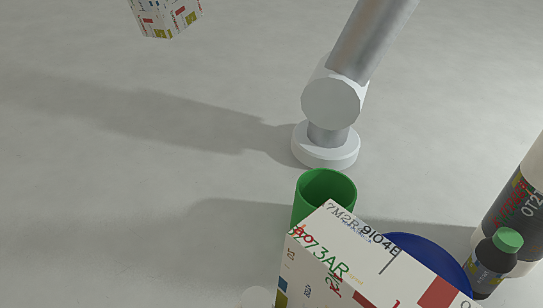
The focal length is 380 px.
**Question:** Camera distance of point 276,304? No need to be exact.
**Answer:** 0.40 metres.

**Question:** Find the depth of the bottle located at 492,261. No need to be exact.
**Answer:** 0.47 metres.

**Question:** Tell me the distance between the bottle located at 492,261 and point 490,227. No need to be exact.
**Answer:** 0.08 metres.

**Question:** In terms of depth, which comes first from the camera: point 303,239 or point 213,201?
**Answer:** Point 303,239.

**Question:** What distance is point 348,61 from the camera at? No need to be exact.
**Answer:** 0.57 metres.

**Question:** does point 324,104 sit further than 0.4 metres away from the lens
**Answer:** Yes.

